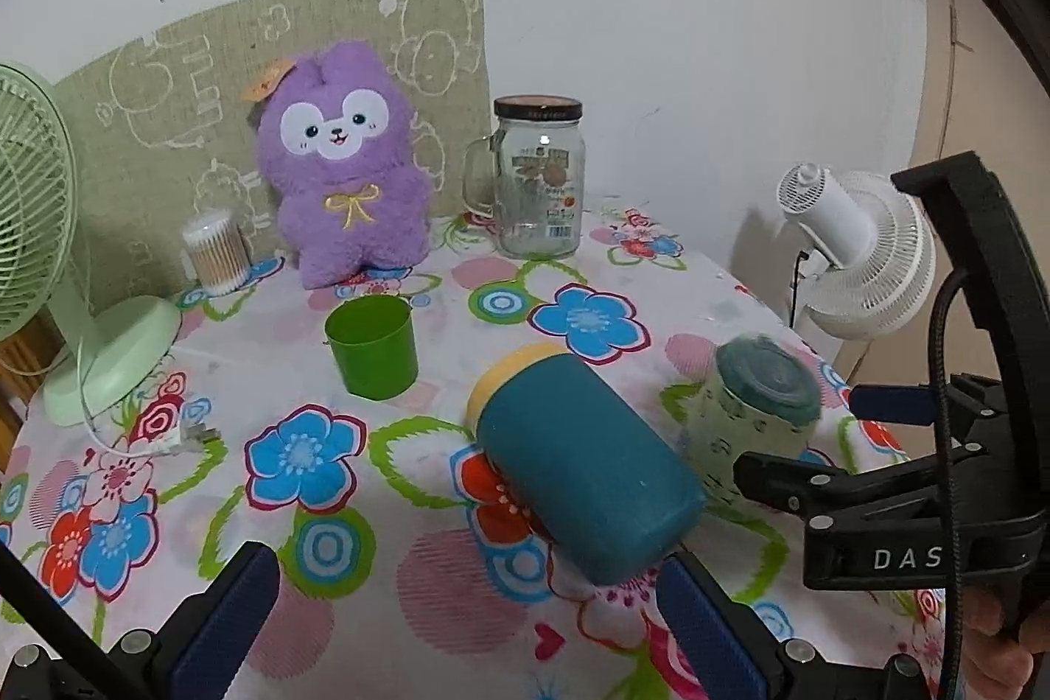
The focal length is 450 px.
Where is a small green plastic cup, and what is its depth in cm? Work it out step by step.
Pixel: (373, 346)
Edge pixels: (332, 353), (415, 342)
Size in pixels = sqrt((415 - 332)**2 + (353 - 342)**2) = 84 px
Actual size ~ 4.9 cm
Distance from the camera = focal length * actual size / size in pixels = 450 * 4.9 / 84 = 26.2 cm
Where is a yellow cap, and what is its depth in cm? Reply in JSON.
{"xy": [505, 371], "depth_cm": 20.8}
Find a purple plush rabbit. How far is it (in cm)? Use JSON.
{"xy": [343, 191], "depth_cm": 32.0}
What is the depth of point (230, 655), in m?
0.078
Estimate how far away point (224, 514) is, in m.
0.224
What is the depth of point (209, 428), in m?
0.270
